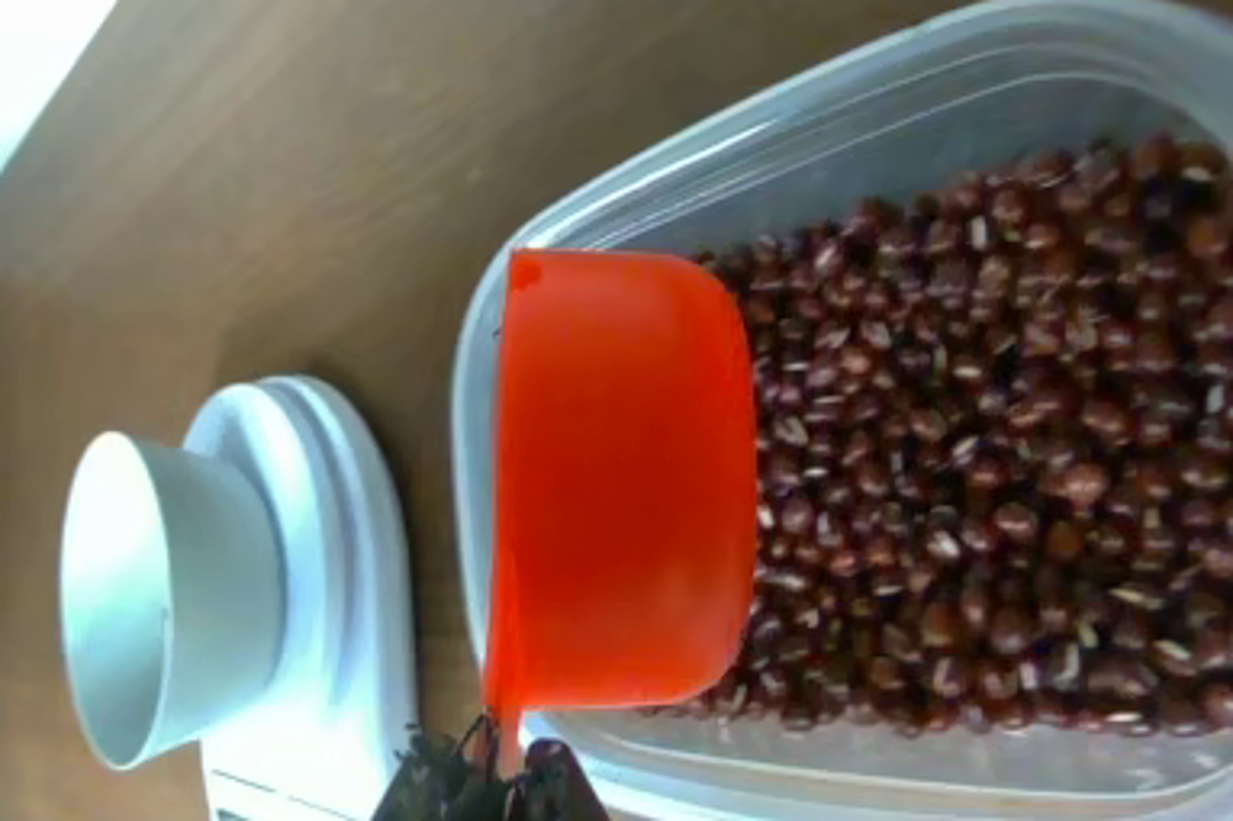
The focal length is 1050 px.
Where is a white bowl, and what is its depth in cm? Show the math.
Position in the image: (172, 568)
Edges: (170, 449), (170, 748)
Span in the image = 748 - 449 = 299 px
True span ~ 10.0 cm
Depth = focal length * true span / span in the image = 1050 * 10.0 / 299 = 35.1 cm
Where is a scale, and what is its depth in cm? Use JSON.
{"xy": [301, 758], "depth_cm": 38.8}
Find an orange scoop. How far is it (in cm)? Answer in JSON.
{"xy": [622, 571], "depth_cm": 9.1}
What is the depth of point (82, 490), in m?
0.410
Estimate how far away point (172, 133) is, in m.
0.581
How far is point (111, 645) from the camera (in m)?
0.419
